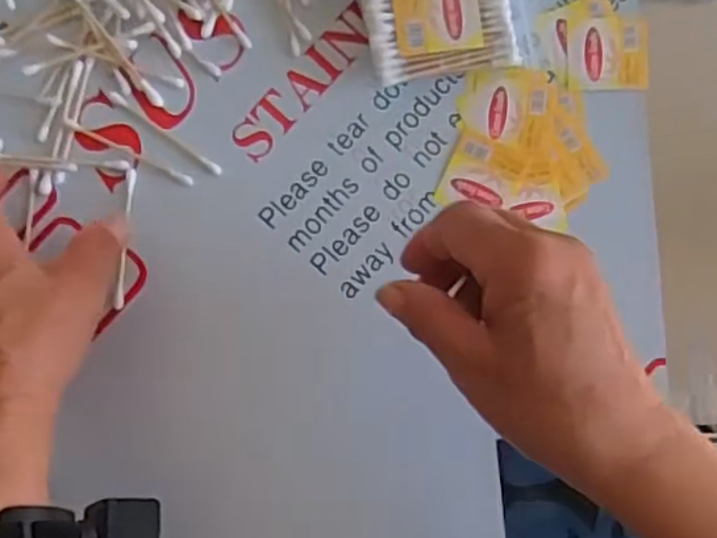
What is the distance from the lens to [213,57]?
417 millimetres

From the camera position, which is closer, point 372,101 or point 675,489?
point 675,489

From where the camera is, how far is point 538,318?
249 mm

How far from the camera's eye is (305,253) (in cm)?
39.5

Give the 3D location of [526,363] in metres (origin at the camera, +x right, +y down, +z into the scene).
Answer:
(0.059, 0.033, 0.249)

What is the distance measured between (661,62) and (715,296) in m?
0.13

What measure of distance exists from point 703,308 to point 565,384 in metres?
0.17

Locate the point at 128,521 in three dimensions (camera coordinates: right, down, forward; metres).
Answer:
(-0.099, 0.111, 0.315)

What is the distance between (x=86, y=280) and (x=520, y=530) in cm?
23.9

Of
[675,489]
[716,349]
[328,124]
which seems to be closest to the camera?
[675,489]

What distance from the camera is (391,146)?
0.40 meters

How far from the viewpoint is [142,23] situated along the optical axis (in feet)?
1.37

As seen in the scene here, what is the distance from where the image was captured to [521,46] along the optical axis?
402mm

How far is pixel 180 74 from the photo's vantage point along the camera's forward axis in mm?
416

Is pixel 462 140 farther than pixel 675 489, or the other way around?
pixel 462 140

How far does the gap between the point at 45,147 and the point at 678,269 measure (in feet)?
1.11

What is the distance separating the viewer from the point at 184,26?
1.370 feet

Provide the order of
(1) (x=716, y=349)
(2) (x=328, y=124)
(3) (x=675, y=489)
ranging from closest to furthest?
(3) (x=675, y=489) → (1) (x=716, y=349) → (2) (x=328, y=124)

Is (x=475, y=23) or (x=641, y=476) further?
(x=475, y=23)

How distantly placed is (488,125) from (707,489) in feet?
0.75

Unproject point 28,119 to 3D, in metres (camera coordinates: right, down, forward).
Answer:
(-0.171, -0.075, 0.414)

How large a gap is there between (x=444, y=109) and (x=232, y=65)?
11.5 cm

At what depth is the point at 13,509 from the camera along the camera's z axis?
0.903 feet
